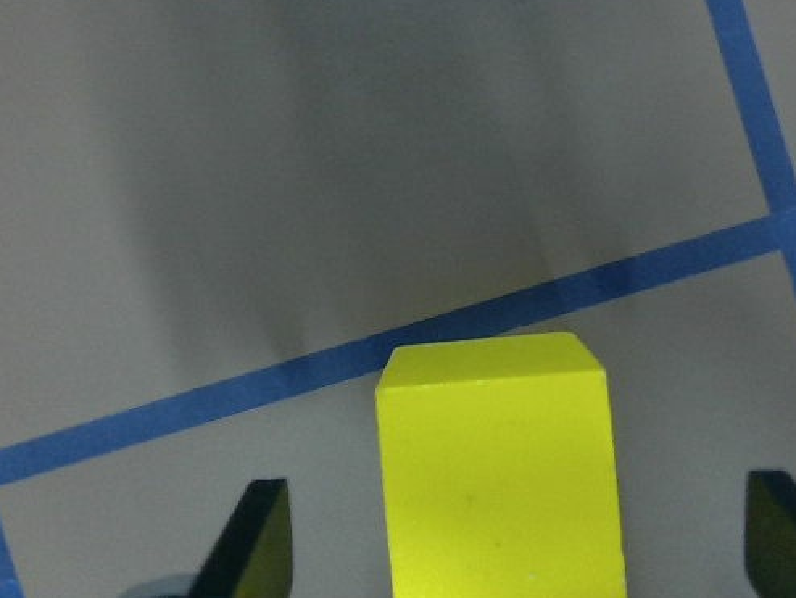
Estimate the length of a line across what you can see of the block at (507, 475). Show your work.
Actual span ≈ 4.9 cm
Edge pixels: (384, 486), (614, 467)
Span in the image = √((614 - 384)² + (486 - 467)²) = 231 px
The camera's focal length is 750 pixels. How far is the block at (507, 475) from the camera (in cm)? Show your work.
Distance from the camera = focal length · actual span / span in the image = 750 · 4.9 / 231 = 15.9 cm
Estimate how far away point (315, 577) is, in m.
0.208
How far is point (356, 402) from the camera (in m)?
0.207
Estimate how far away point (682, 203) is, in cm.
20.6
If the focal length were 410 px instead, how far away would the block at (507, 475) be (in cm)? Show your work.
Distance from the camera = focal length · actual span / span in the image = 410 · 4.9 / 231 = 8.7 cm
